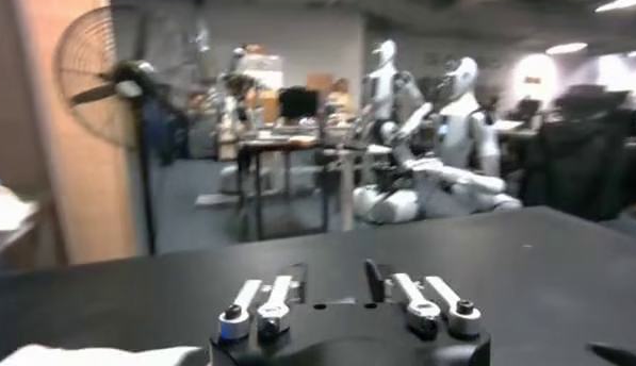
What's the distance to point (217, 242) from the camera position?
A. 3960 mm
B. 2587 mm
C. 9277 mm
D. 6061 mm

B

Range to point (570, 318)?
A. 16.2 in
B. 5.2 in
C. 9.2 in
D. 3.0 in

A

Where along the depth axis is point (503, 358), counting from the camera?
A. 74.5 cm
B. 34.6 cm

B

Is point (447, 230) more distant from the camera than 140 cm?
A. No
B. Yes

A

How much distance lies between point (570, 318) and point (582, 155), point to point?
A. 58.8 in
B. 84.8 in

B

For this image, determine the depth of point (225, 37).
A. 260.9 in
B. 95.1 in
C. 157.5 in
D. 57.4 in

A

